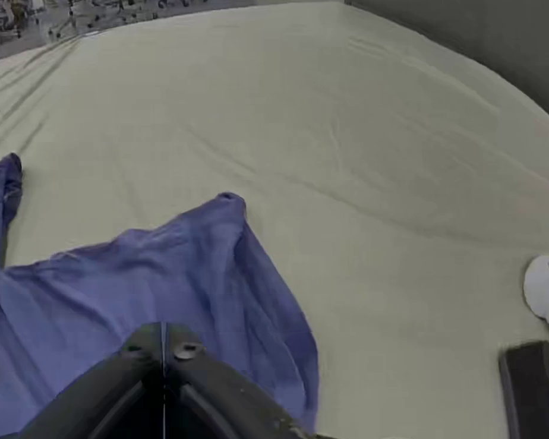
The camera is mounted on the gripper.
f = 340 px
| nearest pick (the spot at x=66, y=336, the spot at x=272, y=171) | The spot at x=66, y=336. |
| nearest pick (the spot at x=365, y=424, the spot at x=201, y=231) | The spot at x=365, y=424. |
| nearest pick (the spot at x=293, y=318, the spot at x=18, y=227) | The spot at x=293, y=318. |
